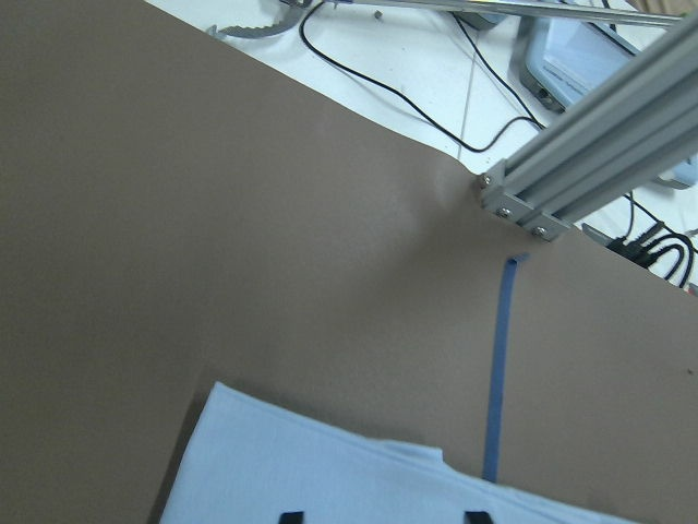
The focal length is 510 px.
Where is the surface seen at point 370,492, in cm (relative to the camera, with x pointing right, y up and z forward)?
(1.0, -11.2, 25.0)

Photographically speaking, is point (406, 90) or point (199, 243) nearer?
point (199, 243)

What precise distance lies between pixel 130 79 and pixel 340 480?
24.3cm

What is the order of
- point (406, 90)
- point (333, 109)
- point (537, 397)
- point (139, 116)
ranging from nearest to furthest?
point (139, 116), point (537, 397), point (333, 109), point (406, 90)

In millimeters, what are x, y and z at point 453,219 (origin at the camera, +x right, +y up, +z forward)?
(71, 31, 349)

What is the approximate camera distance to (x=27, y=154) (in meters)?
0.243

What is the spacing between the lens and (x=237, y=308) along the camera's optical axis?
258 mm

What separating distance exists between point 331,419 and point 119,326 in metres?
0.111

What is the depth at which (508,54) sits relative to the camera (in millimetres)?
665

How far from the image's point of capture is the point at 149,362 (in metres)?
0.230

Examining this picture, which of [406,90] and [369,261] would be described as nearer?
[369,261]

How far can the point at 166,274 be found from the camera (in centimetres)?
25.0

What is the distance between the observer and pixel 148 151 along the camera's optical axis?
272 mm

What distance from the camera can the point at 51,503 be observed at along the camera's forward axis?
0.638 feet

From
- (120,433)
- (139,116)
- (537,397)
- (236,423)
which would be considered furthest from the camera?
(537,397)

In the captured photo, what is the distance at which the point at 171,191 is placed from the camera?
0.881 ft

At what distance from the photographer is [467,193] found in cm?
36.3

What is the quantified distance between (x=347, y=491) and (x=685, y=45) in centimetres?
27.0

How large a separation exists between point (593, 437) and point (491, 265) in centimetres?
12.8

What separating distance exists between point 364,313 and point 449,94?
1.245ft

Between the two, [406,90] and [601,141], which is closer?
[601,141]

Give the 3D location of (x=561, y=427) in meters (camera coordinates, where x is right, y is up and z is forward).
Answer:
(0.133, -0.102, 0.320)

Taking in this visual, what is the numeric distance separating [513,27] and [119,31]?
1.870ft
